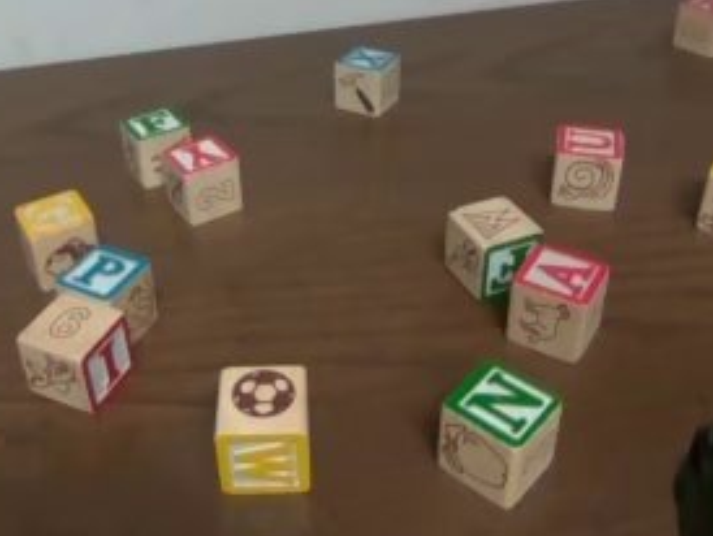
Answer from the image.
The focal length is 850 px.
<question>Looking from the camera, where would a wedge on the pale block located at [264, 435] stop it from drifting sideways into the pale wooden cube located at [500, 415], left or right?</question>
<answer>Right.</answer>
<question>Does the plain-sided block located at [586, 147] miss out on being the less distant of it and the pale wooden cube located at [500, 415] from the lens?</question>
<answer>Yes.</answer>
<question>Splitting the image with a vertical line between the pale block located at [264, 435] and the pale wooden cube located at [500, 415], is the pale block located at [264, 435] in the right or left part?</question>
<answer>Left.</answer>
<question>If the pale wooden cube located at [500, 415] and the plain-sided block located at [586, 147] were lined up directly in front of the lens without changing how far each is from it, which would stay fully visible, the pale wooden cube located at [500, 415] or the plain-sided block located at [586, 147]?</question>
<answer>The pale wooden cube.</answer>
